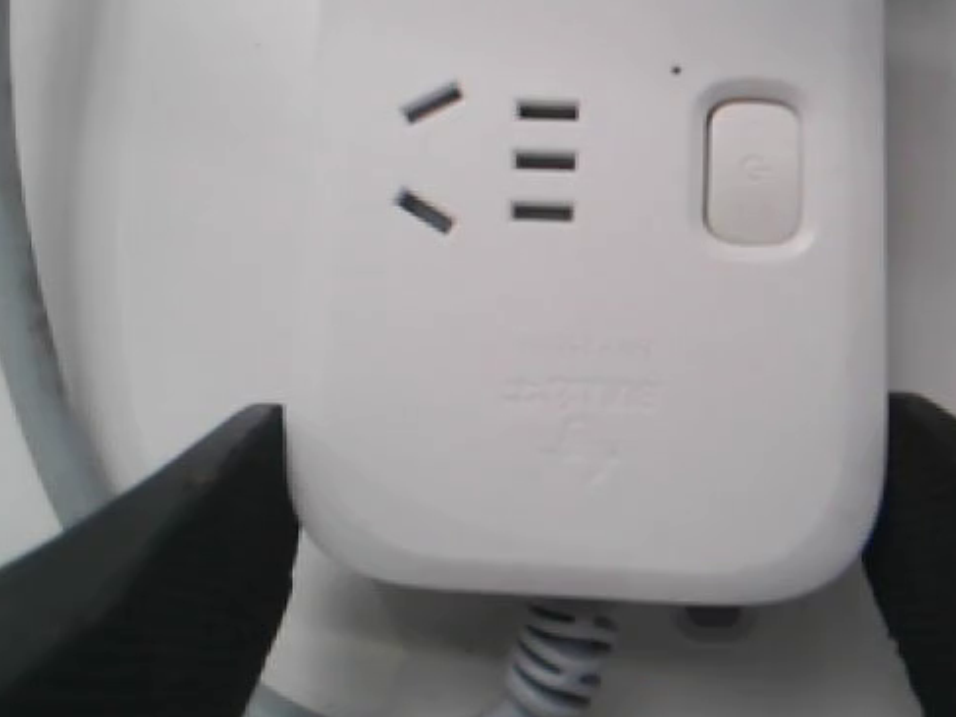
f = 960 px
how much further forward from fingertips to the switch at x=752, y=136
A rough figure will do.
1 cm
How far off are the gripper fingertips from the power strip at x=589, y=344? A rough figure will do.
2 cm
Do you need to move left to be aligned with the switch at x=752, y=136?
No
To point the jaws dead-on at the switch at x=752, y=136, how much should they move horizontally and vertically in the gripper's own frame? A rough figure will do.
2 cm right; 4 cm up
